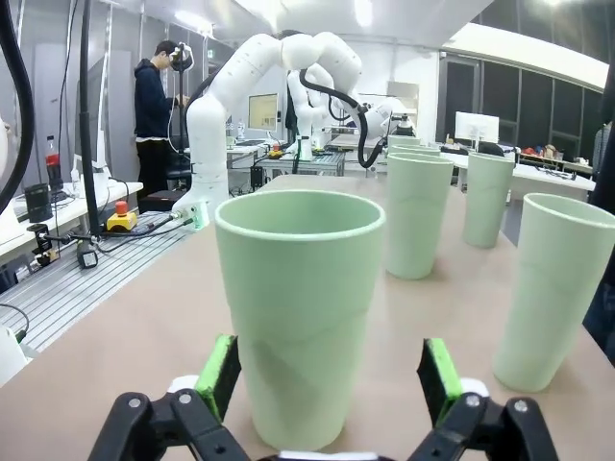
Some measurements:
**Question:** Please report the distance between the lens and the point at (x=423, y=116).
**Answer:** 509.3 cm

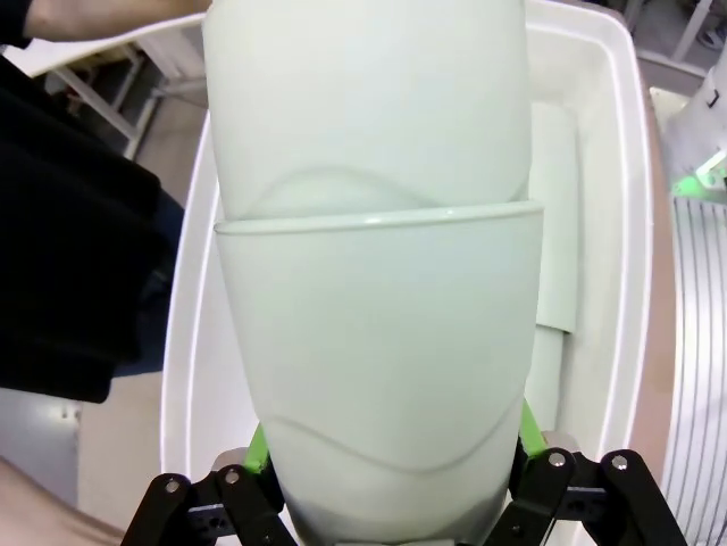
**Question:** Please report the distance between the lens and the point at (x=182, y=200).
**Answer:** 167.0 cm

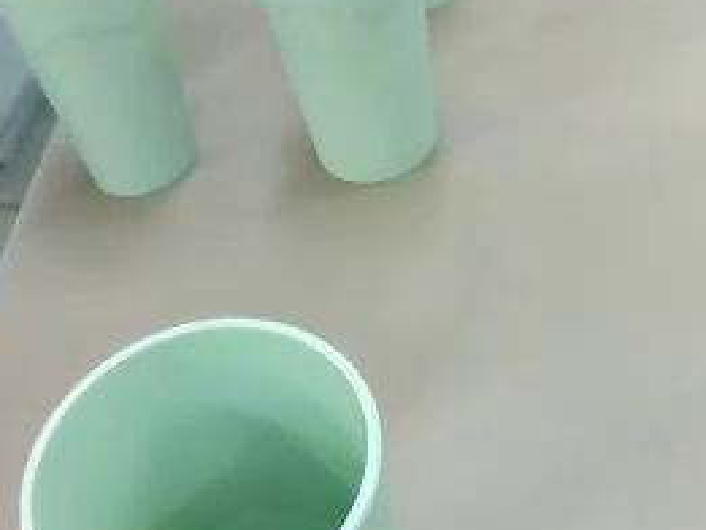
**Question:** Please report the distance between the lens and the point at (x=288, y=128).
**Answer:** 57.6 cm

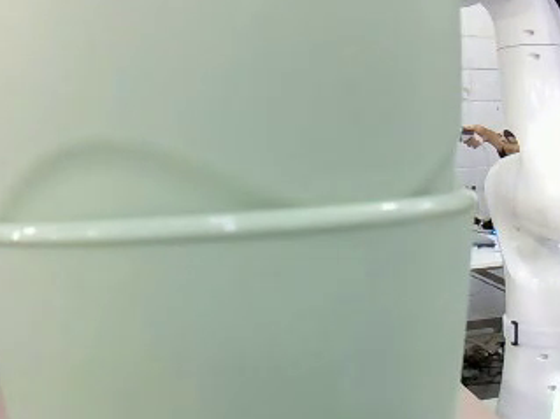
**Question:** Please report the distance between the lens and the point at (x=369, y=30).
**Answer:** 6.7 cm

